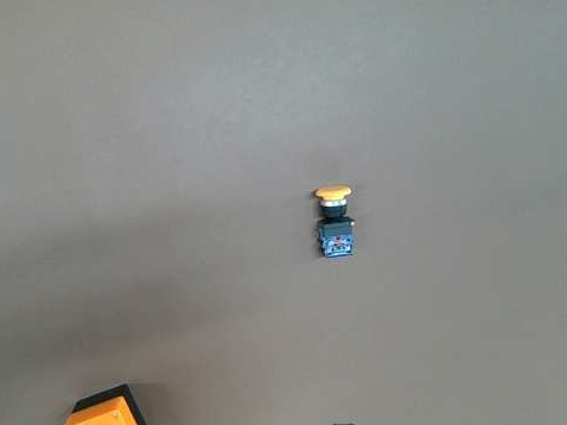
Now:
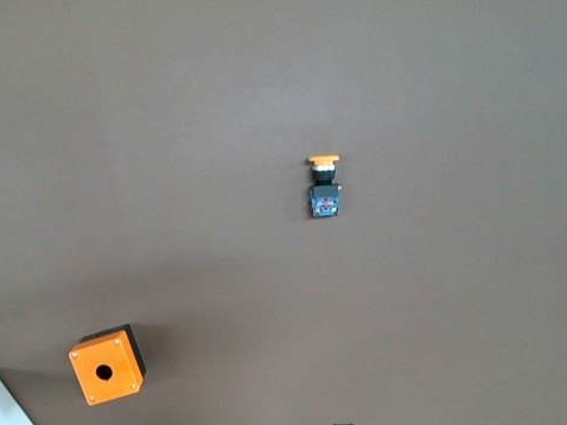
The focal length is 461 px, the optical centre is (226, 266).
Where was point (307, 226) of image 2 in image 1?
[318, 266]
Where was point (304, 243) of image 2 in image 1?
[315, 284]
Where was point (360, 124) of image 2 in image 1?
[371, 148]
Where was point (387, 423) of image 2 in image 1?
out of view
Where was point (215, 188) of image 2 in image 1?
[211, 231]
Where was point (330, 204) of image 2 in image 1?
[343, 243]
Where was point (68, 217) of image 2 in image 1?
[47, 275]
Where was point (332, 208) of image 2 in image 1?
[346, 247]
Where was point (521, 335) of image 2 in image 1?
[553, 362]
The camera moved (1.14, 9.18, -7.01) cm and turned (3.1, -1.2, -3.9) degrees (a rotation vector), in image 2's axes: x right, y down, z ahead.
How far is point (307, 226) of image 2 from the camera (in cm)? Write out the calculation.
Match in image 1: (318, 266)
Lens distortion: small
With the camera's turn undone = (318, 266) rotated by (-3.1, 1.2, 3.9) degrees = (327, 298)
Parallax in y = 298 - 226 = 72 px
Pixels from centre = 298 - 266 = 32 px
Depth = (focal length * move down - pixels from centre * move ahead) / parallax = (461 * 9.18 - 32 * (-7.01)) / 72 = (4231.98 - (-224.32)) / 72 = 4456.3 / 72 = 61.9 cm
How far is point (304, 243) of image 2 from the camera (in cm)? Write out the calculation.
Match in image 1: (315, 284)
Lens distortion: small
With the camera's turn undone = (315, 284) rotated by (-3.1, 1.2, 3.9) degrees = (323, 316)
Parallax in y = 316 - 243 = 73 px
Pixels from centre = 316 - 266 = 50 px
Depth = (focal length * move down - pixels from centre * move ahead) / parallax = (461 * 9.18 - 50 * (-7.01)) / 73 = (4231.98 - (-350.5)) / 73 = 4582.48 / 73 = 62.8 cm
